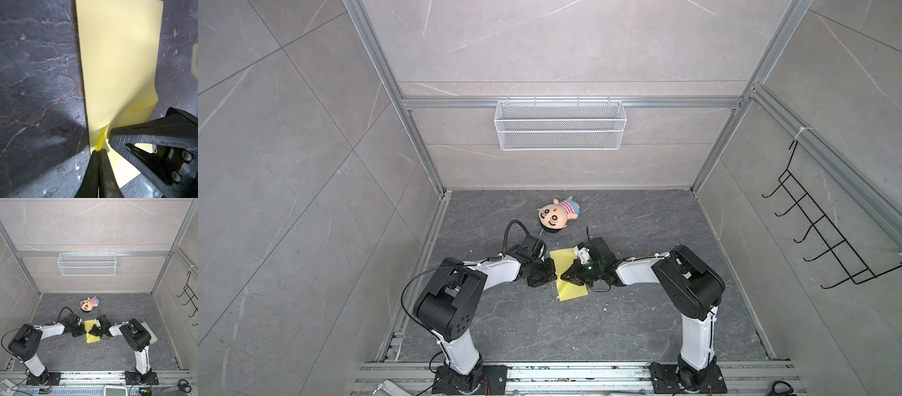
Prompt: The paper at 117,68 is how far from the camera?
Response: 97 millimetres

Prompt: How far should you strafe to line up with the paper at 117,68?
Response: right 18 millimetres

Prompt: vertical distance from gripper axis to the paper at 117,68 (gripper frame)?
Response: up 63 millimetres

